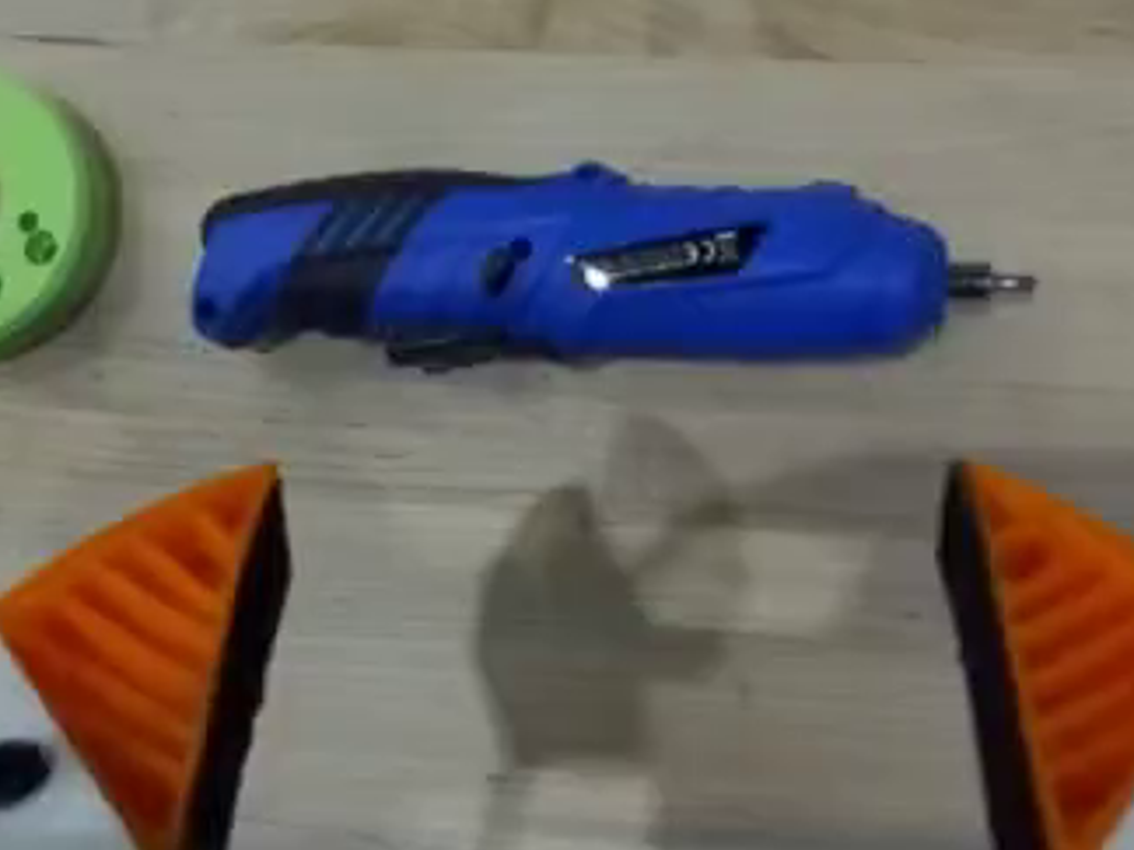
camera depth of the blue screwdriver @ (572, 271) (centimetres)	33.1
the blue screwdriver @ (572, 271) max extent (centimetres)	20.1
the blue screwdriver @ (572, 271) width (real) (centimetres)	5.1
